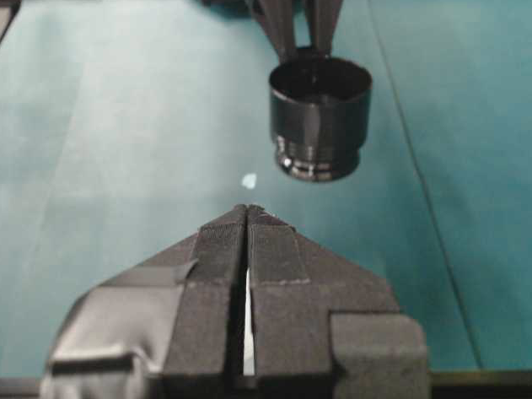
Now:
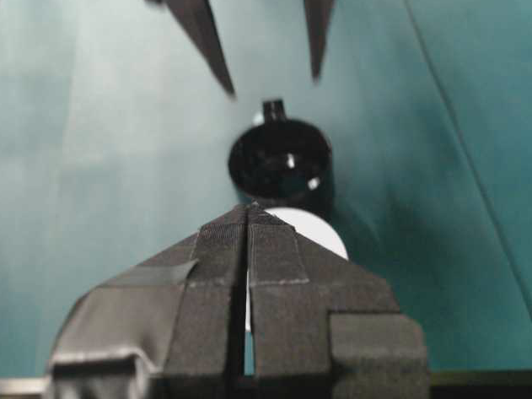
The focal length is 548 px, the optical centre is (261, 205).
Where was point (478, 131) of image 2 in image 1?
[450, 216]
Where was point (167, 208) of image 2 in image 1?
[148, 252]
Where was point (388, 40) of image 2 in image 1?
[374, 123]
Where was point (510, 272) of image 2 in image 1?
[470, 353]
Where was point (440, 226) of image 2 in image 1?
[408, 301]
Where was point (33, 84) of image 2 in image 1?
[31, 117]
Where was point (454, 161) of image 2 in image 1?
[426, 241]
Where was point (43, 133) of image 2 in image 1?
[35, 164]
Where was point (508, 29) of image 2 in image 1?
[484, 128]
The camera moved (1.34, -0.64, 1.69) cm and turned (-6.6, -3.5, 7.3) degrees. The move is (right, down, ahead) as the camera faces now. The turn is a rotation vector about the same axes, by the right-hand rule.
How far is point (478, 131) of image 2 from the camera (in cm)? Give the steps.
Same point in image 1: (450, 216)
Lens distortion: small
With the camera's turn undone = (450, 216) rotated by (6.6, 3.5, -7.3) degrees = (486, 125)
Shift in x = 486 - 478 = 8 px, too small to triangulate
Estimated depth ~ 43.8 cm
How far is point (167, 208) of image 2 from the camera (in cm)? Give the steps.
Same point in image 1: (148, 252)
Lens distortion: small
With the camera's turn undone = (148, 252) rotated by (6.6, 3.5, -7.3) degrees = (186, 200)
Shift in x = 186 - 167 = 19 px
Pixels from centre = 186 - 261 = -75 px
Depth = (focal length * move right - pixels from centre * move ahead) / shift = (548 * 1.34 - (-75) * 1.69) / 19 = (734.32 - (-126.75)) / 19 = 861.07 / 19 = 45.3 cm
